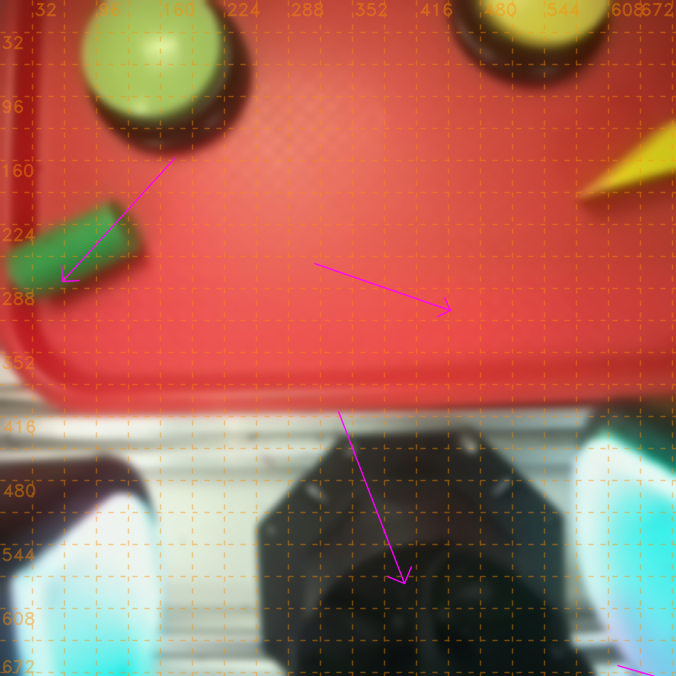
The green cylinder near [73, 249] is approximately 0.028 m in width.
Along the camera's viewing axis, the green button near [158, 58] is 0.263 m out.
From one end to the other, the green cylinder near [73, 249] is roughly 0.064 m.
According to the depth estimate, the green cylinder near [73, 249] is 0.262 m from the camera.
